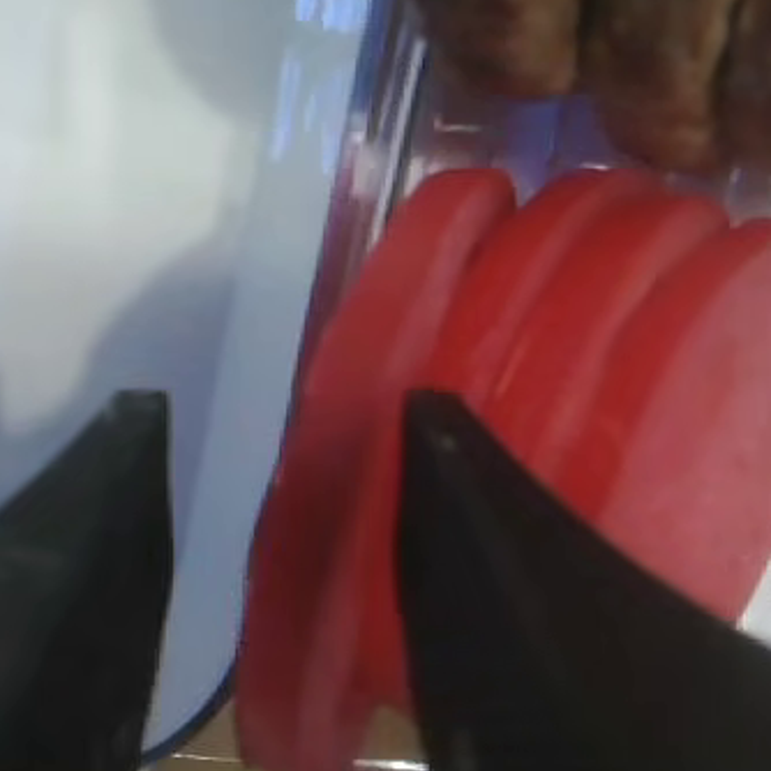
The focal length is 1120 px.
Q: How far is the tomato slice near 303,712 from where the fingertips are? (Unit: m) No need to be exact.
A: 0.03 meters away.
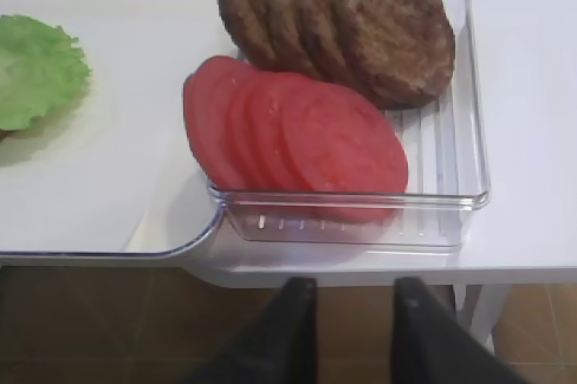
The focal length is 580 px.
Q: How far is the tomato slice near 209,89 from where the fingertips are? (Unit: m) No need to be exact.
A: 0.19 meters away.
